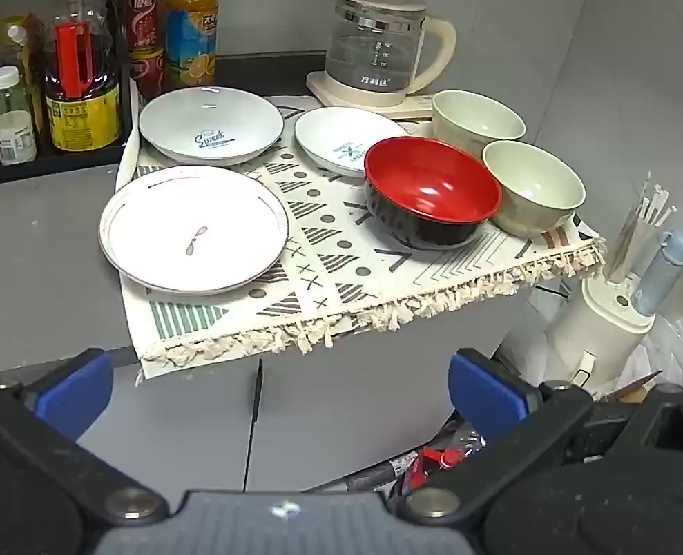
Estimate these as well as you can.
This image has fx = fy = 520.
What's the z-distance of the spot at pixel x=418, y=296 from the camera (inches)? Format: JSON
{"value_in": 22.1}
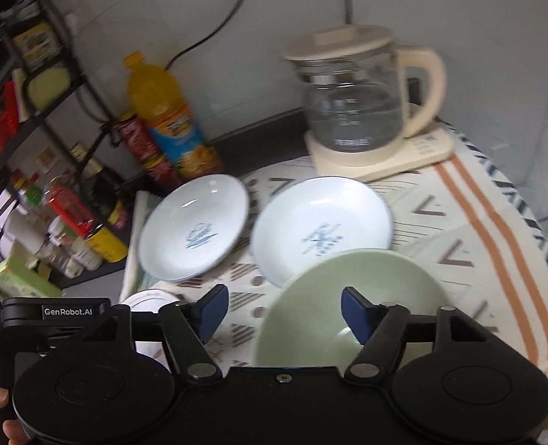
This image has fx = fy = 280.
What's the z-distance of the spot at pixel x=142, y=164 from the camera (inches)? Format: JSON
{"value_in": 18.3}
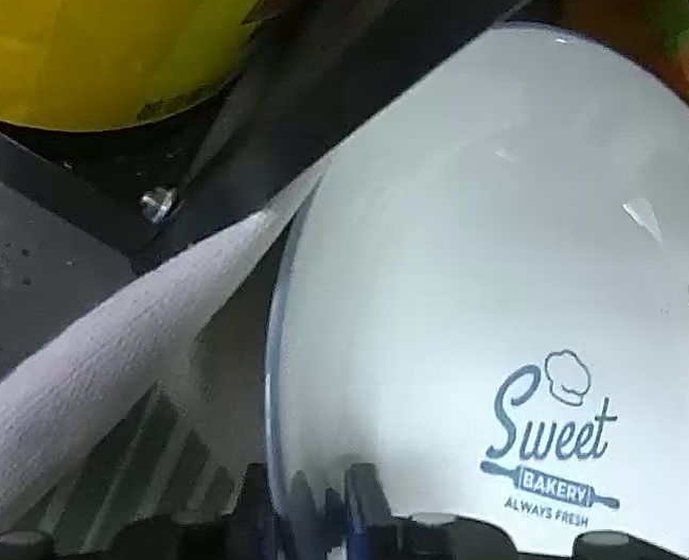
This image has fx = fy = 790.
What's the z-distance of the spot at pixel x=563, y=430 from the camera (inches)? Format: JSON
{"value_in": 8.2}
